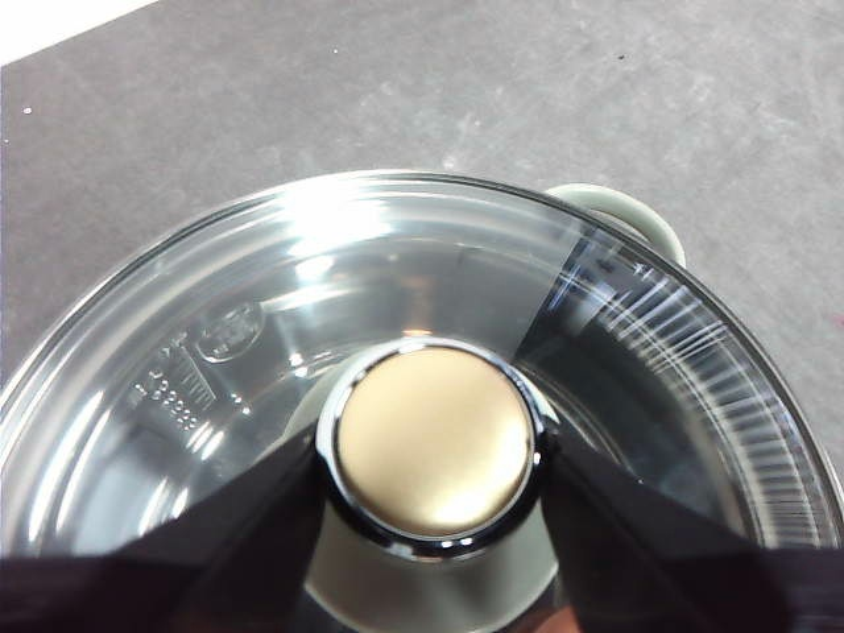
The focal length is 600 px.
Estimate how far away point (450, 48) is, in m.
0.472
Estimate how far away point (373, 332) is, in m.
0.231
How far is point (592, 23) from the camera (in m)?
0.498
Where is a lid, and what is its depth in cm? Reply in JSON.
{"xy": [209, 352], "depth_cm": 20.9}
